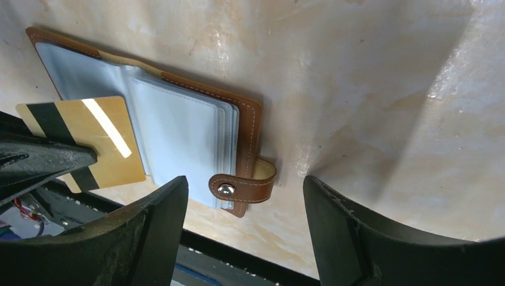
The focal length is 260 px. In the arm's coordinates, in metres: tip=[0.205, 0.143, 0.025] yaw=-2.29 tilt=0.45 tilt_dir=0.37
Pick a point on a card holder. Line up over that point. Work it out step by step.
Card holder: pixel (242, 187)
Where the gripper would land: (245, 180)
Error right in the image: about 0.002 m
Error up in the image: about 0.001 m
Image right, in the arm's axes = (cos(yaw), sin(yaw)) = (cos(-2.29), sin(-2.29)) = (-0.659, -0.752)
Image up, in the arm's axes = (-sin(yaw), cos(yaw)) = (0.752, -0.659)
Move = error right * image right + error up * image up = 0.002 * (-0.659, -0.752) + 0.001 * (0.752, -0.659) = (-0.001, -0.002) m
Goal = tip + move = (0.205, 0.143) + (-0.001, -0.002) = (0.204, 0.141) m
Distance to move = sqrt((-0.001)^2 + (-0.002)^2) = 0.002 m
Lined up already (within 0.02 m)? 0.002 < 0.02, so yes
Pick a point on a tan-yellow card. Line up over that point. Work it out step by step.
Tan-yellow card: pixel (86, 122)
Where the gripper would land: (245, 180)
Error right in the image: about -0.102 m
Error up in the image: about 0.021 m
Image right, in the arm's axes = (cos(yaw), sin(yaw)) = (cos(-2.29), sin(-2.29)) = (-0.659, -0.752)
Image up, in the arm's axes = (-sin(yaw), cos(yaw)) = (0.752, -0.659)
Move = error right * image right + error up * image up = -0.102 * (-0.659, -0.752) + 0.021 * (0.752, -0.659) = (0.083, 0.063) m
Goal = tip + move = (0.205, 0.143) + (0.083, 0.063) = (0.288, 0.206) m
Distance to move = sqrt(0.083^2 + 0.063^2) = 0.104 m
Lined up already (within 0.02 m)? 0.104 >= 0.02, so no
